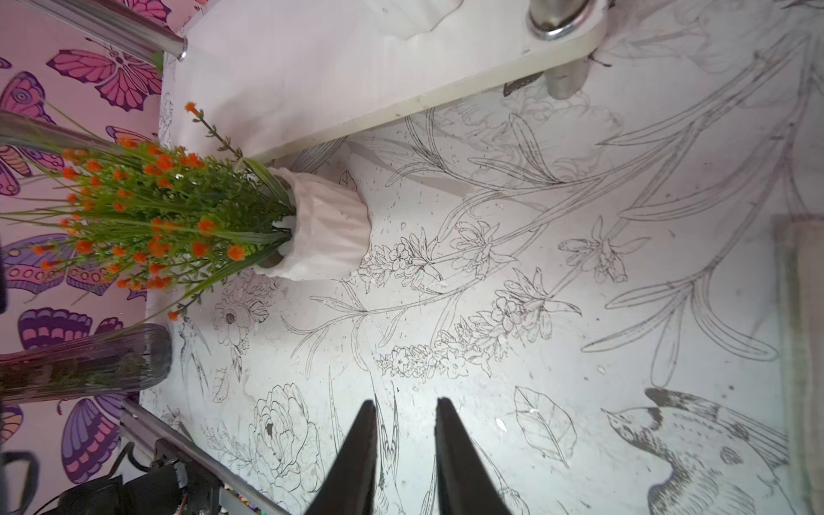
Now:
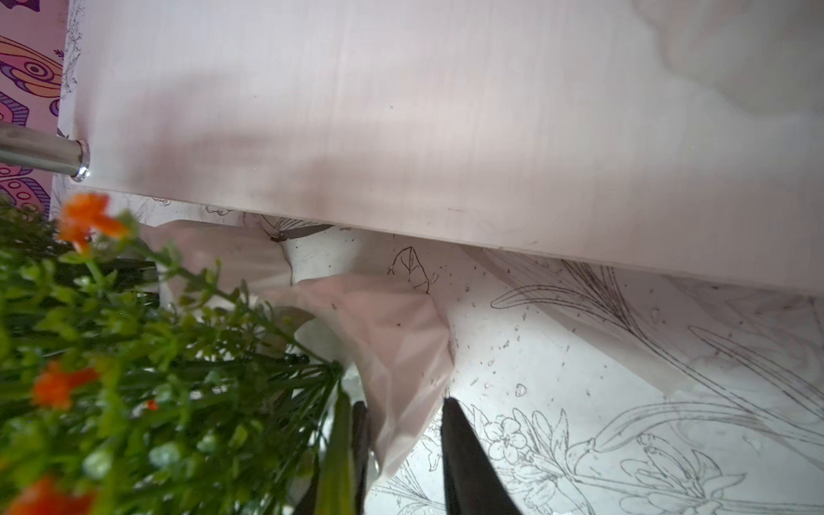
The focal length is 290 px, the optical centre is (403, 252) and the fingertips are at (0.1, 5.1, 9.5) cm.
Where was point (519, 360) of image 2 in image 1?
[401, 210]
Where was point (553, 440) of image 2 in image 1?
[419, 246]
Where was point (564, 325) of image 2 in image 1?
[418, 181]
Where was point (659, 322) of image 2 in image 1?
[456, 162]
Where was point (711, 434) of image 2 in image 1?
[484, 209]
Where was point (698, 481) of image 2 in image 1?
[482, 236]
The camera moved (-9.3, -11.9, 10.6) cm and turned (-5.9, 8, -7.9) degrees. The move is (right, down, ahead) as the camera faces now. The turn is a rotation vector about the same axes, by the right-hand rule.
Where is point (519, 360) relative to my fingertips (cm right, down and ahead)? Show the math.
Match in image 1: (401, 210)
Lens distortion: small
With the camera's turn undone = (401, 210) rotated by (5.9, -8, 7.9) degrees = (368, 176)
Shift in y = 176 − 360 = -184 px
Pixels from centre = 176 − 252 = -76 px
Depth = (focal length × move down − pixels from centre × move ahead) ÷ shift = (290 × (-11.9) − (-76) × 10.6) ÷ (-184) = (-3451 − (-805.6)) ÷ (-184) = -2645.4 ÷ (-184) = 14.4 cm
Right of the camera ≈ 5.7 cm
Down from the camera ≈ 5.0 cm
Offset = (right, down, depth) − fingertips = (5.7, 5.0, 14.4) − (0.1, 5.1, 9.5) = (5.6, -0.1, 4.9) cm
Would closing now pinch that exact spot? no
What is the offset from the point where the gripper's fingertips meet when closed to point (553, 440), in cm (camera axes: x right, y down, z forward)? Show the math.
Match in image 1: (419, 246)
Lens distortion: small
With the camera's turn undone = (419, 246) rotated by (5.9, -8, 7.9) degrees = (381, 215)
Shift in y = 215 − 440 = -225 px
Pixels from centre = 215 − 252 = -37 px
Depth = (focal length × move down − pixels from centre × move ahead) ÷ shift = (290 × (-11.9) − (-37) × 10.6) ÷ (-225) = (-3451 − (-392.2)) ÷ (-225) = -3058.8 ÷ (-225) = 13.6 cm
Right of the camera ≈ 7.0 cm
Down from the camera ≈ 8.2 cm
Offset = (right, down, depth) − fingertips = (7.0, 8.2, 13.6) − (0.1, 5.1, 9.5) = (6.9, 3.1, 4.1) cm
Would closing now pinch that exact spot? no
